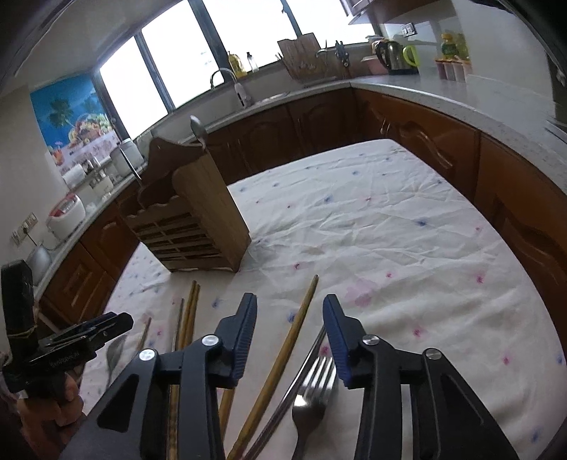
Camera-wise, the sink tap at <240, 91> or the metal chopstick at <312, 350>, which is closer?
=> metal chopstick
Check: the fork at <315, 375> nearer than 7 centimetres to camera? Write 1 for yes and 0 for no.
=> 0
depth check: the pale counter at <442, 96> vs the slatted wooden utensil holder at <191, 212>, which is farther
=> pale counter
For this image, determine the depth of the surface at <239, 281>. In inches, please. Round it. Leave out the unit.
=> 9
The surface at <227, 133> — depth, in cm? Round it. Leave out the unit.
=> 99
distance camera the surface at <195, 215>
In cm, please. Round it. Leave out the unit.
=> 19
